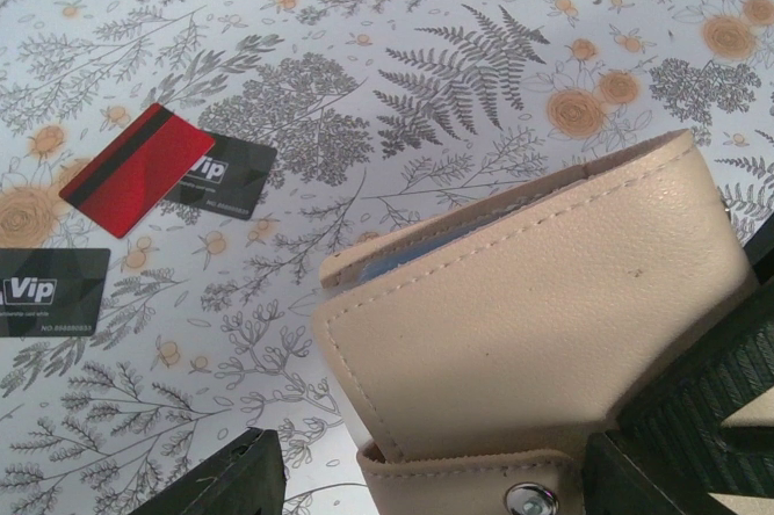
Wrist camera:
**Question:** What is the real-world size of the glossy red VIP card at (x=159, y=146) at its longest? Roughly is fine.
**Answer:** ~8 cm

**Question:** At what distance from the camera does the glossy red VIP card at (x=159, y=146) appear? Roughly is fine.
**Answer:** ~32 cm

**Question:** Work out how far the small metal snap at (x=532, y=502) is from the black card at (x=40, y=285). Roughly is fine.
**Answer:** ~31 cm

